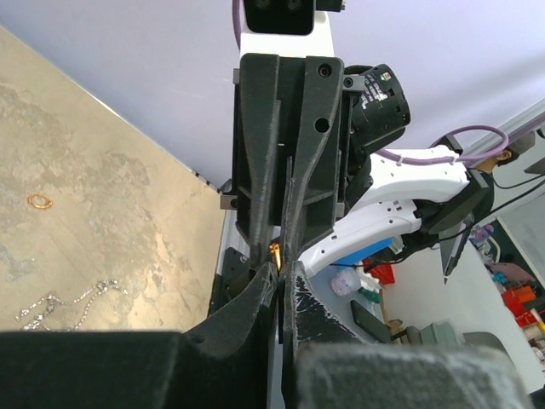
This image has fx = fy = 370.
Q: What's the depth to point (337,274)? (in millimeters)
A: 924 mm
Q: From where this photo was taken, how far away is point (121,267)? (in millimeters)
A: 509 mm
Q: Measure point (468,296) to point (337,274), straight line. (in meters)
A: 1.891 m
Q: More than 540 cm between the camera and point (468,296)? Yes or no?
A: no
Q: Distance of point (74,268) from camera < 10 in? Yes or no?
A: no
